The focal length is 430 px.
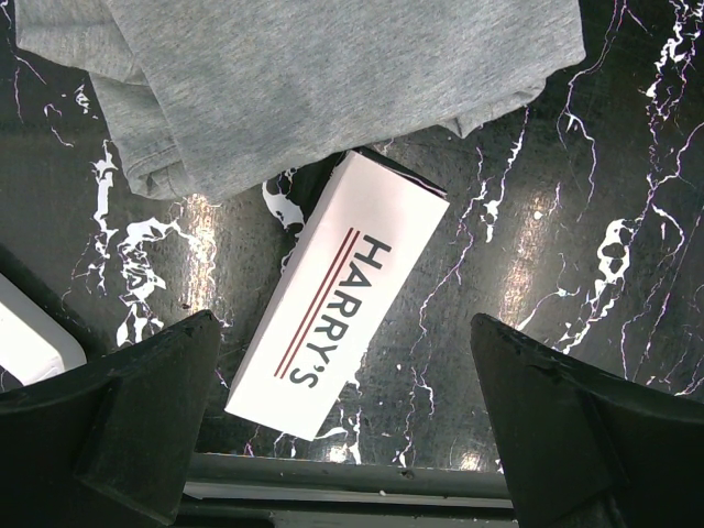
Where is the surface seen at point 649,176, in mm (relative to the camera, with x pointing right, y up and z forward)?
(188, 58, 270)

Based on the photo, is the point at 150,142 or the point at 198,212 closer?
the point at 150,142

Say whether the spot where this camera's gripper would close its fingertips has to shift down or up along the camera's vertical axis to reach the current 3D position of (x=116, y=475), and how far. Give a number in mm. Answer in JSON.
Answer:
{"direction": "down", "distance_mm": 21}

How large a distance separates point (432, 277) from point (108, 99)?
0.676 ft

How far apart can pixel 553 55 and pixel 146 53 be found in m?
0.197

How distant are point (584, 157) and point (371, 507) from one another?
28.9 cm

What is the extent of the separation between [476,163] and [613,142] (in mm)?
87

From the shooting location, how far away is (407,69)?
203mm

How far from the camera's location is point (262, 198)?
9.77 inches

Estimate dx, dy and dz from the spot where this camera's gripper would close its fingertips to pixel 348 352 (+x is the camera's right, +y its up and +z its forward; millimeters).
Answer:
(-1, -28, 93)

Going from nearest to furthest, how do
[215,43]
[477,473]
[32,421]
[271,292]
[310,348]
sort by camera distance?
[32,421]
[215,43]
[310,348]
[271,292]
[477,473]

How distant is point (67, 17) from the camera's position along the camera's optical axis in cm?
19.8

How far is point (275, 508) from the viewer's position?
31.2cm

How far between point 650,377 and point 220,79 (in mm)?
350

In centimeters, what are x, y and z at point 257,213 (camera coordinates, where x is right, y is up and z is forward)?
(-5.6, 3.2, 25.1)

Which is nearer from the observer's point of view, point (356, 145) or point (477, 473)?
point (356, 145)

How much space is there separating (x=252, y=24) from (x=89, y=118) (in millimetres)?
103

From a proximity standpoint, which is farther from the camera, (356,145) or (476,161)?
(476,161)

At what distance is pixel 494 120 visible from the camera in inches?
9.84

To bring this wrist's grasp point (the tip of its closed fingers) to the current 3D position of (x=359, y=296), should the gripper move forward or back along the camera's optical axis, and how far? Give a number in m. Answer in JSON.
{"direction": "forward", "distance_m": 0.084}

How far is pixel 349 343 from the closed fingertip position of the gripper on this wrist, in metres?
0.094

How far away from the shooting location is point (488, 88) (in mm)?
212

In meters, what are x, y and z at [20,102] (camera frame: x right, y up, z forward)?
(-0.174, 0.086, 0.221)

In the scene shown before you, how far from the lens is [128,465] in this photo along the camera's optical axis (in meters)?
0.087

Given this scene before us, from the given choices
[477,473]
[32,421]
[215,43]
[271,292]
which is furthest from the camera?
[477,473]

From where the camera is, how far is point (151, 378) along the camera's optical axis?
0.096 meters

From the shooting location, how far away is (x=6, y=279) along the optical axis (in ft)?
0.795
